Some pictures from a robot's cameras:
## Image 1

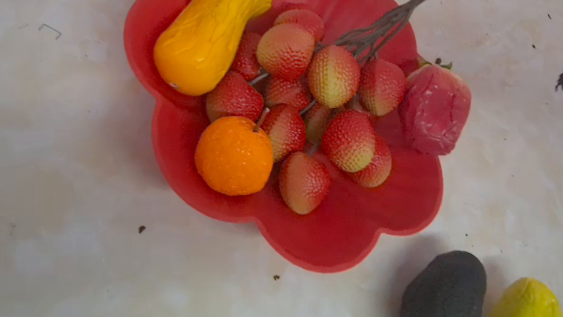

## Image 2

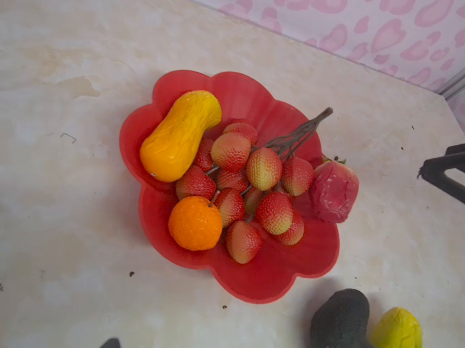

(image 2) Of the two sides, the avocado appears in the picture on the right.
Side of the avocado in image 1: right.
